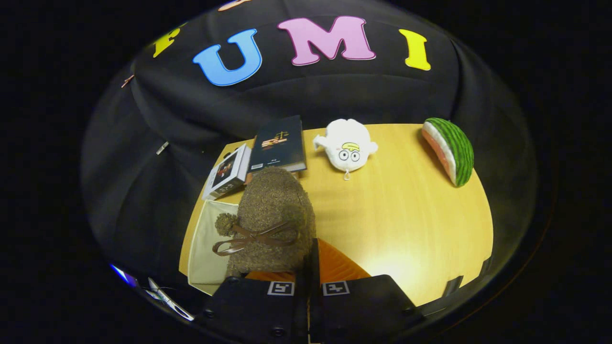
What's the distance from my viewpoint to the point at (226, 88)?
approx. 548 millimetres
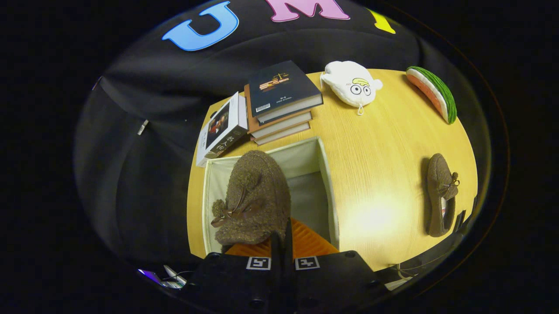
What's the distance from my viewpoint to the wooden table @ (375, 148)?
approx. 308 millimetres
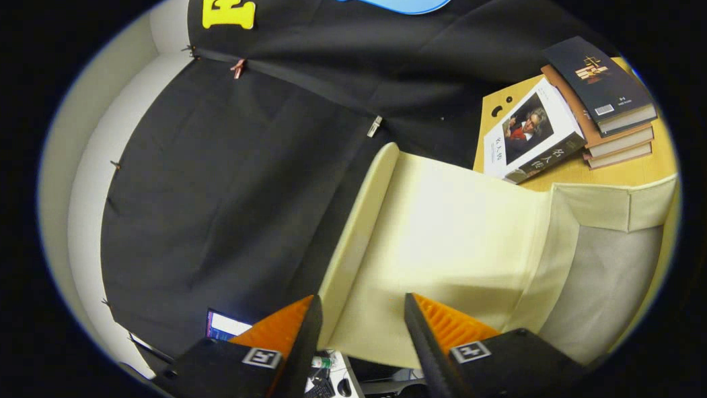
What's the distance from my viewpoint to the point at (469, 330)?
approx. 82 millimetres
